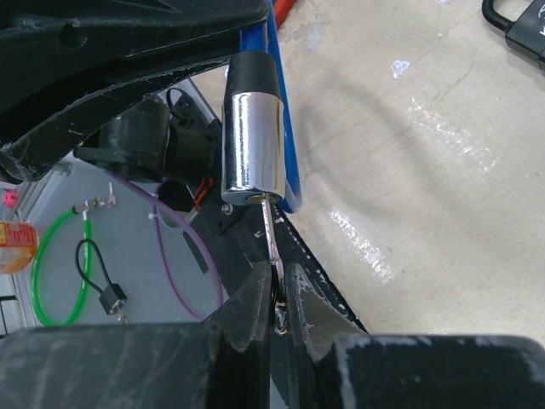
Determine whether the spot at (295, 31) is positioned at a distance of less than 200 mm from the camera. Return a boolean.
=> false
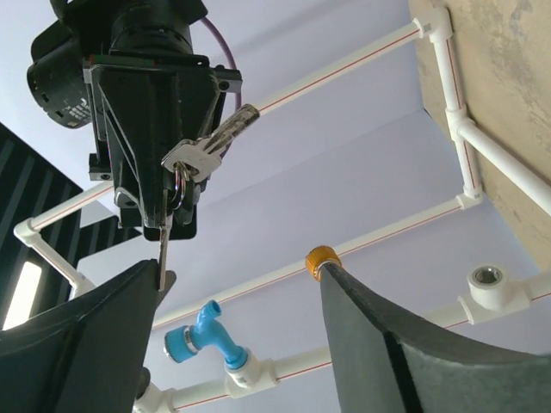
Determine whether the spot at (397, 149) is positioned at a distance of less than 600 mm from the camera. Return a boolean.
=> false
